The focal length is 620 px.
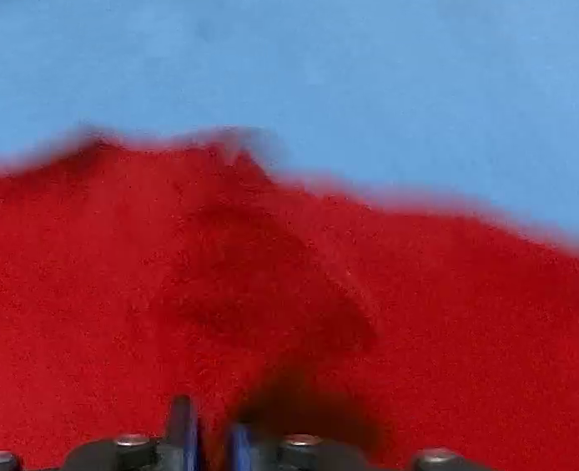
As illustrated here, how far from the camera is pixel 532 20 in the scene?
1.495ft

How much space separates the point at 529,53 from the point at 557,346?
292mm

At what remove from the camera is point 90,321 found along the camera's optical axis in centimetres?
20.2

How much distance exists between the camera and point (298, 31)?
46.3cm

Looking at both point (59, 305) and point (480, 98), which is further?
point (480, 98)

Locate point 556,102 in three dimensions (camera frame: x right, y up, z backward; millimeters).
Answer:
(159, 79, -338)

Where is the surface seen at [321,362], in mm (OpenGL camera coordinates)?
(10, -37, -178)

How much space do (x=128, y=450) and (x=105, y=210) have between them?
0.561 feet

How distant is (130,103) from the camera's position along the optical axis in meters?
0.39

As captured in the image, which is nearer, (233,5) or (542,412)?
(542,412)

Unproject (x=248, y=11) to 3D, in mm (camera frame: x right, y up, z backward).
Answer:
(-32, 198, -522)

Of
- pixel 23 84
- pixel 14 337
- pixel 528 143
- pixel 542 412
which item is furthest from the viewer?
pixel 23 84

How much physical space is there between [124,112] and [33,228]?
147mm

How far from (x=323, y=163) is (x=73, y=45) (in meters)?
0.32

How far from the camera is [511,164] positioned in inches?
11.31

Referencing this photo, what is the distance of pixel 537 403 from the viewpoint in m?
0.16

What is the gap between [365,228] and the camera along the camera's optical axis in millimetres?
232

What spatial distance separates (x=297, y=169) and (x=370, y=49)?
169 millimetres

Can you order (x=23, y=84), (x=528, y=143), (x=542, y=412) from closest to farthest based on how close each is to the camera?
(x=542, y=412) → (x=528, y=143) → (x=23, y=84)

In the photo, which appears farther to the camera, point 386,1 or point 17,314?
point 386,1

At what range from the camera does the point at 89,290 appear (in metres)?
0.21

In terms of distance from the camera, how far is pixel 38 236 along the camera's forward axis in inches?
9.55

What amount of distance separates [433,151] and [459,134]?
0.96 inches
